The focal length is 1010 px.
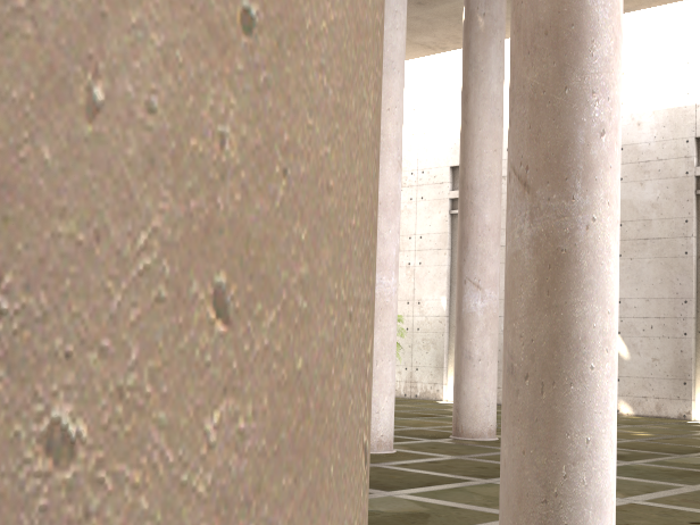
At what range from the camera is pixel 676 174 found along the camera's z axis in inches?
1049

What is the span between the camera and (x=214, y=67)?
2.93 ft

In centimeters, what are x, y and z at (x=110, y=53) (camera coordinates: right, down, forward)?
(-20, -17, 85)

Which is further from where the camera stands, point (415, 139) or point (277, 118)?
point (415, 139)

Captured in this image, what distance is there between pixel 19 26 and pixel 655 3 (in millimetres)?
26753

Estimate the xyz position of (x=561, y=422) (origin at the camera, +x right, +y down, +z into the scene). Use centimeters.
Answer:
(142, 107, 672)

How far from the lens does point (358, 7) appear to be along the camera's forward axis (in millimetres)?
1067

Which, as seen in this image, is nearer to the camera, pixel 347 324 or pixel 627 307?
pixel 347 324

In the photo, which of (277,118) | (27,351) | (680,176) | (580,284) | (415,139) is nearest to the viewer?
(27,351)

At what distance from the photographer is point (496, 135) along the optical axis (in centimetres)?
1858

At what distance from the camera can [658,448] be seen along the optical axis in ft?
58.1

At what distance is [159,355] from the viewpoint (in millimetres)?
850

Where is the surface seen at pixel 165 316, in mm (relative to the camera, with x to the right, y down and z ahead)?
(-157, 46, 855)

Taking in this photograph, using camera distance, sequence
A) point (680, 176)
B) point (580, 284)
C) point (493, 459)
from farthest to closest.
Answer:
point (680, 176) → point (493, 459) → point (580, 284)

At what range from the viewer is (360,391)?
108cm

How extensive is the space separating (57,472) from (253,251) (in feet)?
0.84

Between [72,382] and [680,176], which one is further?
[680,176]

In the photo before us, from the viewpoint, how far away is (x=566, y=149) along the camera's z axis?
22.6ft

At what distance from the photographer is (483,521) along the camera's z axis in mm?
9493

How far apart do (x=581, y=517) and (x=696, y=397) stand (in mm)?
20747

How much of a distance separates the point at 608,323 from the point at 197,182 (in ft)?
20.7

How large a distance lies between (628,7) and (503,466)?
21355mm

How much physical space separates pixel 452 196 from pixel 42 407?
31092 mm
